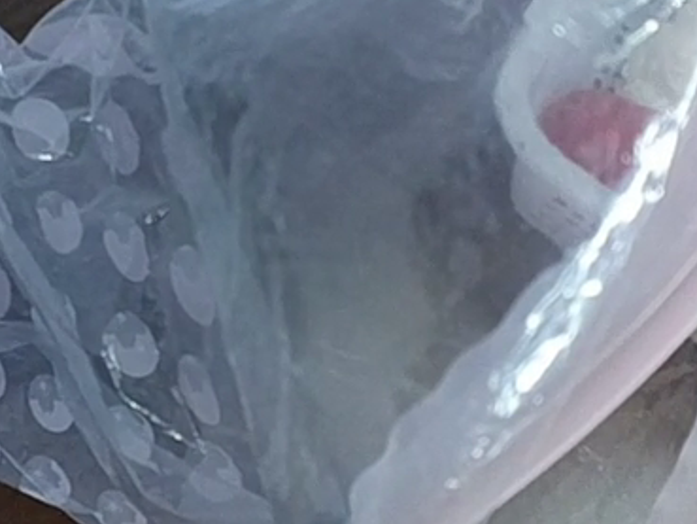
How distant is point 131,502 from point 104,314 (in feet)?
0.29

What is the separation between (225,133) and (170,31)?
7.7 cm

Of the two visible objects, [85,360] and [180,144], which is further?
[180,144]

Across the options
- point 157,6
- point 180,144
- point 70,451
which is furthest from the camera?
point 157,6

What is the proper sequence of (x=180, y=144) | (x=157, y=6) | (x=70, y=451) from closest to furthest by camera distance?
(x=70, y=451) < (x=180, y=144) < (x=157, y=6)

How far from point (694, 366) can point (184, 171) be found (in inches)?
11.67

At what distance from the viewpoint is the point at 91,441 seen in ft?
0.87

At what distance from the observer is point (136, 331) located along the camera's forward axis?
28.2 centimetres

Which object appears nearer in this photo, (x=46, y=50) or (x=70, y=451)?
(x=70, y=451)

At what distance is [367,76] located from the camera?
349 millimetres

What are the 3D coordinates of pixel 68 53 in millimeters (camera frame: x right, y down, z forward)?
(-162, -118, 329)

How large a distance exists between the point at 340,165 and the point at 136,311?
0.13 meters

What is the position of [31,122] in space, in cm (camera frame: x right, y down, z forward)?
(-17.3, -7.4, 31.0)

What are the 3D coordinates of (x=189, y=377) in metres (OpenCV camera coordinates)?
(-0.072, 0.053, 0.280)

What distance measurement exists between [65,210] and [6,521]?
0.512 feet

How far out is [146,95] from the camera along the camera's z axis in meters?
0.33

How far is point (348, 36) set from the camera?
0.35 metres

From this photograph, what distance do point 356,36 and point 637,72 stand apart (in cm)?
16.2

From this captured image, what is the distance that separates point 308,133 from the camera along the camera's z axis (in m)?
0.34

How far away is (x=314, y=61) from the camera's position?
34.7 centimetres

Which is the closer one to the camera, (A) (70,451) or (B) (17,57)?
(A) (70,451)

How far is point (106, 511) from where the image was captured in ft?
0.85

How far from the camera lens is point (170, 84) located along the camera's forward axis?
33.1cm
